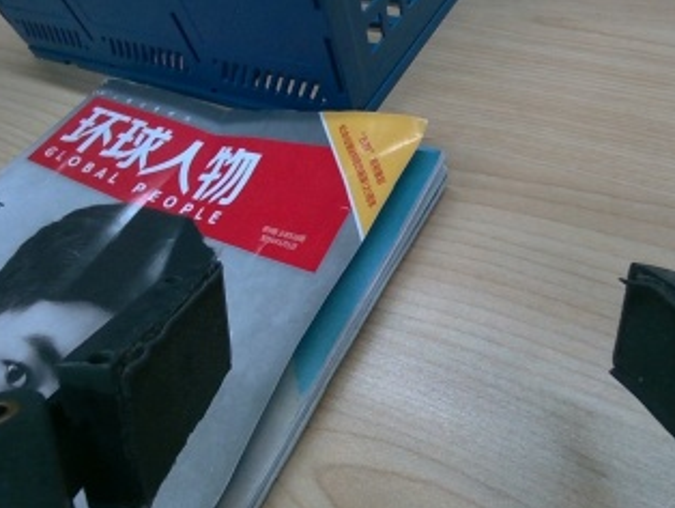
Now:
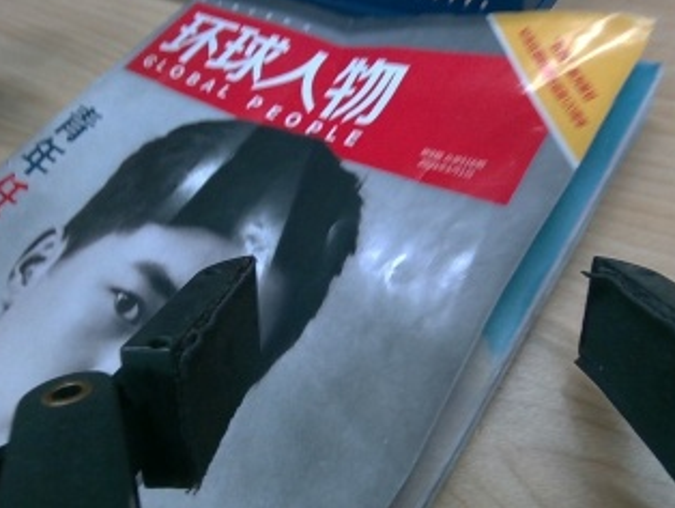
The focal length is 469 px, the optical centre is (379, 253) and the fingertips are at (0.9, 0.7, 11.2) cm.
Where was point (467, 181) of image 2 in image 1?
[291, 253]
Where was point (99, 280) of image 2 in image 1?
out of view
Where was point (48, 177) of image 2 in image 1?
out of view
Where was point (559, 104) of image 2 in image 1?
[361, 187]
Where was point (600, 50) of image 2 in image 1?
[391, 144]
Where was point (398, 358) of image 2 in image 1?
[228, 401]
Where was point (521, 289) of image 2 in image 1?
[323, 339]
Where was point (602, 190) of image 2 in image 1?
[399, 252]
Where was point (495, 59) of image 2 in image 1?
[322, 149]
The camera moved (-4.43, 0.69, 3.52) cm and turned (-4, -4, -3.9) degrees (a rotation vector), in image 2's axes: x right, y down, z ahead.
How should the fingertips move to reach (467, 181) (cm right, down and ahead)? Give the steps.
Match in image 1: (291, 253)
Lens distortion: small
Corrected for the turn = (291, 253) rotated by (4, 4, 3.9) degrees = (326, 216)
Disparity in x = 326 - 467 = -141 px
Pixels from centre = 326 - 379 = -53 px
Depth = (focal length * move right - pixels from centre * move ahead) / disparity = (469 * (-4.43) - (-53) * 3.52) / (-141) = (-2077.67 - (-186.56)) / (-141) = -1891.11 / (-141) = 13.4 cm
Right of the camera = (x - centre x) * depth / focal length = (467 - 379) * 13.4 / 469 = 2.5 cm
Down from the camera = (y - centre y) * depth / focal length = (181 - 253) * 13.4 / 469 = -2.1 cm
From the fingertips = (right, down, depth) - fingertips = (2.5, -2.1, 13.4) - (0.9, 0.7, 11.2) = (1.6, -2.8, 2.2) cm
Would closing now pinch that exact spot? no
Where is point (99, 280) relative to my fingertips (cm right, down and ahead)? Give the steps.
Match in image 1: out of view, so can't triangulate
Estimated depth ~ 15.3 cm
Right of the camera = (x - centre x) * depth / focal length = (99 - 379) * 15.3 / 469 = -9.1 cm
Down from the camera = (y - centre y) * depth / focal length = (280 - 253) * 15.3 / 469 = 0.9 cm
From the fingertips = (right, down, depth) - fingertips = (-9.1, 0.9, 15.3) - (0.9, 0.7, 11.2) = (-10.0, 0.2, 4.1) cm
Would closing now pinch that exact spot? no
